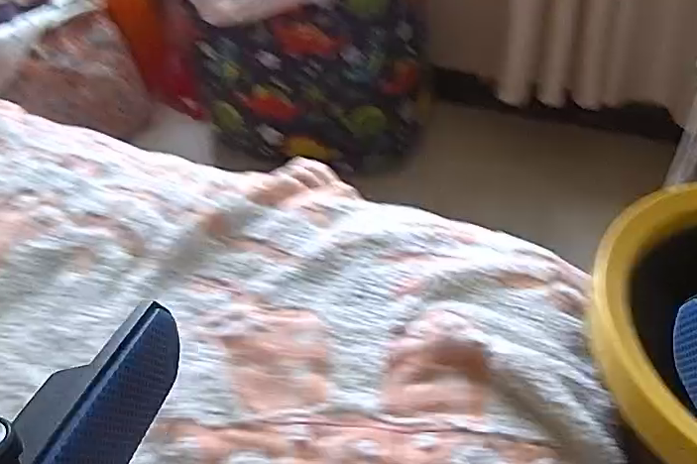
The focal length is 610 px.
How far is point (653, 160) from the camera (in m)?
1.389
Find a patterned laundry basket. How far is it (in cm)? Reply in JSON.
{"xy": [328, 82], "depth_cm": 113.9}
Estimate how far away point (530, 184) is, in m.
1.286
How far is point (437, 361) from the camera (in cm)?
27.7
